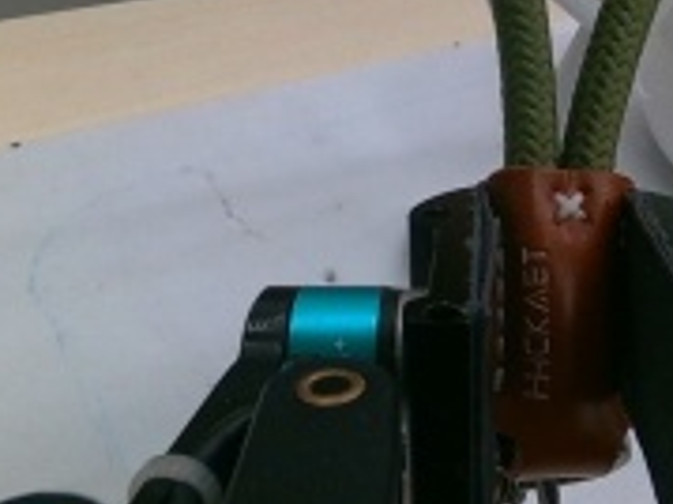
<question>is pixel column 193, row 174 more distant from the lens than the keychain @ column 562, row 317
Yes or no?</question>
<answer>Yes</answer>
<question>As seen in the photo, which lies farther from the camera: pixel column 265, row 28 or pixel column 359, row 167? Answer in a sentence.</question>
<answer>Pixel column 265, row 28 is farther.</answer>
<question>If I'm looking through this camera, how far away is pixel column 73, row 107? Tell me briefly.</question>
<answer>34.7 cm.</answer>
